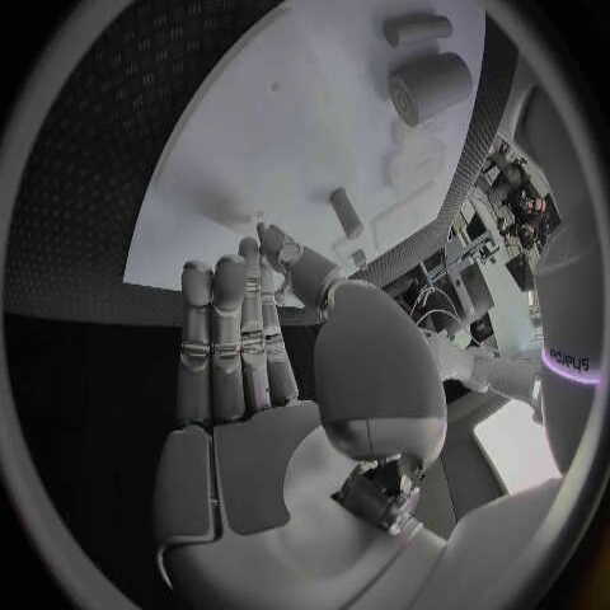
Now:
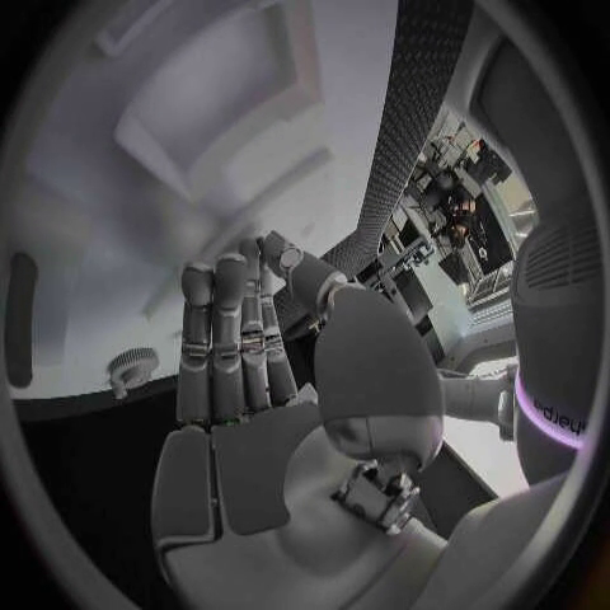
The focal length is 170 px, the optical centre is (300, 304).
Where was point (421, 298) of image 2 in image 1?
[483, 293]
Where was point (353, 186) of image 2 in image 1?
[439, 194]
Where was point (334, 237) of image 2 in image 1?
[423, 222]
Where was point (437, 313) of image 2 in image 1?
[498, 315]
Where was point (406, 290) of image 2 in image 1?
[469, 283]
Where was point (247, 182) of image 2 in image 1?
[403, 192]
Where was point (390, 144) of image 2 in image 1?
[460, 171]
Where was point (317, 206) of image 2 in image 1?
[421, 204]
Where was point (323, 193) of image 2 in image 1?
[426, 198]
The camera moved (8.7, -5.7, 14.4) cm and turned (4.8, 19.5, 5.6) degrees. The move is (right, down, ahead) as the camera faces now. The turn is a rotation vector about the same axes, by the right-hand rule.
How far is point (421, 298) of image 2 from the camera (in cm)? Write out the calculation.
Same point in image 1: (483, 293)
Lens distortion: too large to triangulate
Depth by eye ≈ 114.3 cm
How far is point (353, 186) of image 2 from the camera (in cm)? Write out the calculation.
Same point in image 1: (439, 194)
Lens distortion: too large to triangulate
Depth by eye ≈ 15.3 cm
